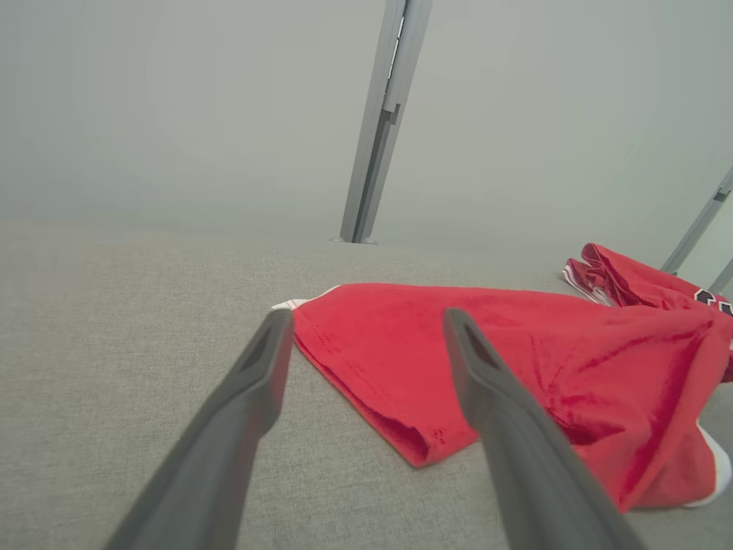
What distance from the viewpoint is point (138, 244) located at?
35.2 cm

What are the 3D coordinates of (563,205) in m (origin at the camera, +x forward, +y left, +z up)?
(0.886, -0.472, 0.165)

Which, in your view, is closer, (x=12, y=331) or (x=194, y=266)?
(x=12, y=331)

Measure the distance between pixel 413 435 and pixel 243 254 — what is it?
0.245 metres

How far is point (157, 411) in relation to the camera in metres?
0.196

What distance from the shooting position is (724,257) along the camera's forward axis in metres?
1.008

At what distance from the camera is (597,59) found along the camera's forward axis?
0.715 metres

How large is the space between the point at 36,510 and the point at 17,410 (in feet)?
0.193

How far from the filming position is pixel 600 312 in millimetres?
322

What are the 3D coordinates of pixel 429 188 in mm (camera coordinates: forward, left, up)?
(769, -130, 175)

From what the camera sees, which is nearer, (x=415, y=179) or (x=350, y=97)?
(x=350, y=97)

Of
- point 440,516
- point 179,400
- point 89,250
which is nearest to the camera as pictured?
point 440,516

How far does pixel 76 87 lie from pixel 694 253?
4.937 feet

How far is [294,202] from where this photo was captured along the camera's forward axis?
70.0cm

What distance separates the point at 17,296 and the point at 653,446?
0.420 m

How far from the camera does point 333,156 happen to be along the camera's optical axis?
0.676 m

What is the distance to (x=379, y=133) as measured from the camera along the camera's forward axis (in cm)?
68.9

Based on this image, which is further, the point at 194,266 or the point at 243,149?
the point at 243,149

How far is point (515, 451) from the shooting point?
6.2 centimetres

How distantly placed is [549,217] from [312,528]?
0.902 meters

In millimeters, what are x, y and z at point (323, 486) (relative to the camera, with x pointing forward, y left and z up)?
(181, 21, -105)

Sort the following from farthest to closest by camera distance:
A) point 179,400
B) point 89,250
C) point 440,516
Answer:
point 89,250 → point 179,400 → point 440,516

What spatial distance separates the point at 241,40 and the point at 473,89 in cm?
39.6
